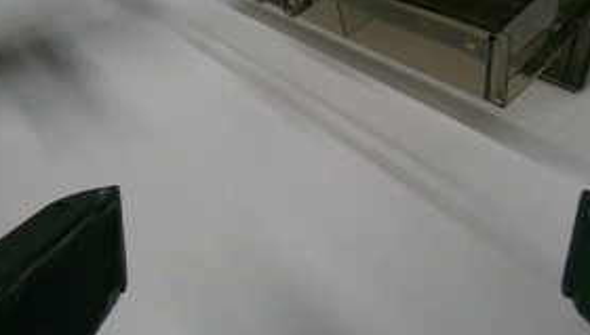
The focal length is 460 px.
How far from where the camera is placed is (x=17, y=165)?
0.853ft

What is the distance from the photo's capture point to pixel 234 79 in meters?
0.265

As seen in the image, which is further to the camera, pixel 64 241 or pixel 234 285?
pixel 234 285

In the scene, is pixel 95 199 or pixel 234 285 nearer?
pixel 95 199

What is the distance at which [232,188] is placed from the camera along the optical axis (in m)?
0.211

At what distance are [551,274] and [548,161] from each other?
5.0 cm

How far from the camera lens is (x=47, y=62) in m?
0.332

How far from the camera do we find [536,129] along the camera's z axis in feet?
0.630

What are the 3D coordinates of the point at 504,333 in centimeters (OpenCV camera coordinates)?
(6.7, 5.3, 14.4)

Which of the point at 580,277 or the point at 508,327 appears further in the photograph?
the point at 508,327

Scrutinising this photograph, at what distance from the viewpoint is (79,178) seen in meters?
0.241

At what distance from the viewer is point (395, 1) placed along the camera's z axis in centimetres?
16.3

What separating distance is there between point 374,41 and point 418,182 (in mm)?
62

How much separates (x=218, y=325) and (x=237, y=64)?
6.29 inches

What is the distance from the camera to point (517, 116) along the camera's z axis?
0.199 m

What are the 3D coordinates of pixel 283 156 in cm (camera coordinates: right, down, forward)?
(-0.5, -0.5, 21.6)

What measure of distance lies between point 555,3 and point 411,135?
7.5 centimetres

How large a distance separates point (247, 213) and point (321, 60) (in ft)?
0.346

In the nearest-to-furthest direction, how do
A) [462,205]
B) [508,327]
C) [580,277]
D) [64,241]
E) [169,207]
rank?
[64,241], [580,277], [508,327], [462,205], [169,207]

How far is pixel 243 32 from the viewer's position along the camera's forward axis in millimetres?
296

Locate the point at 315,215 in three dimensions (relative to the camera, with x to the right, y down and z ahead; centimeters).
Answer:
(0.8, 2.0, 19.1)

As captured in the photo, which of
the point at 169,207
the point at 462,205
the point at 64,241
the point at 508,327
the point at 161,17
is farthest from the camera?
the point at 161,17

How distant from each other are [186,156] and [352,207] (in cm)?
9.2
